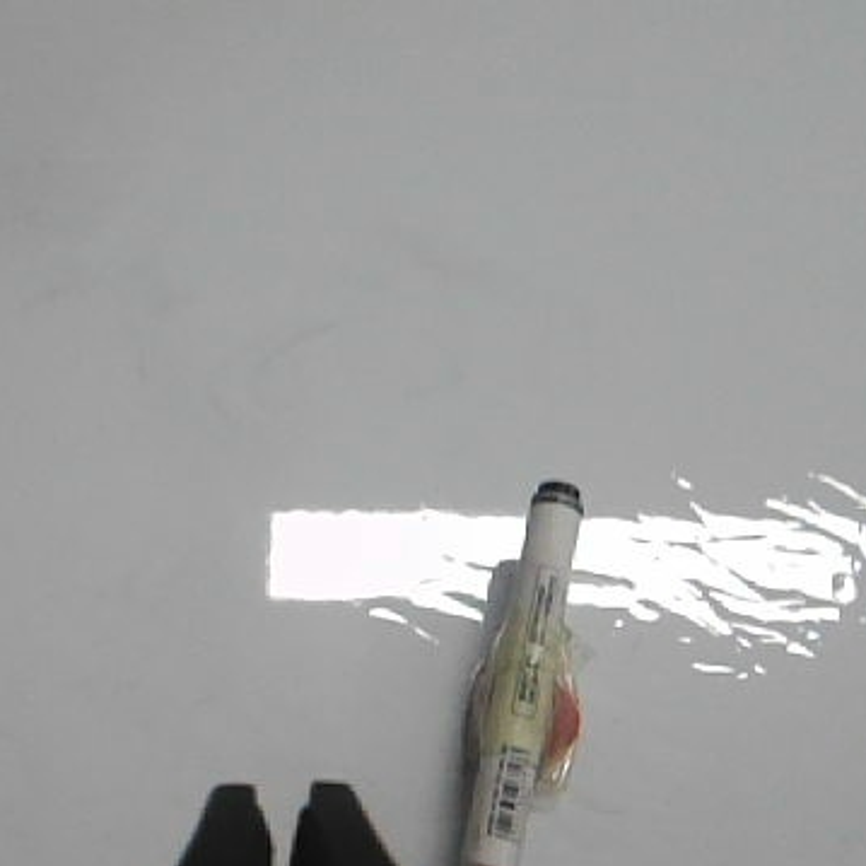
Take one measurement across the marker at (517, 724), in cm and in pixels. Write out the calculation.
True size ≈ 1.9 cm
Edges: (476, 717), (547, 730)
Size in pixels = sqrt((547 - 476)^2 + (730 - 717)^2) = 72 px
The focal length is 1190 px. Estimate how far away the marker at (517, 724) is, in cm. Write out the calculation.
Distance from the camera = focal length * true size / size in pixels = 1190 * 1.9 / 72 = 31.4 cm
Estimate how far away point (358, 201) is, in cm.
42.4
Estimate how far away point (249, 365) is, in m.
0.39
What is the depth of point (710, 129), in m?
0.46
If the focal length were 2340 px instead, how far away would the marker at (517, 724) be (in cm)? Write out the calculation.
Distance from the camera = focal length * true size / size in pixels = 2340 * 1.9 / 72 = 61.8 cm
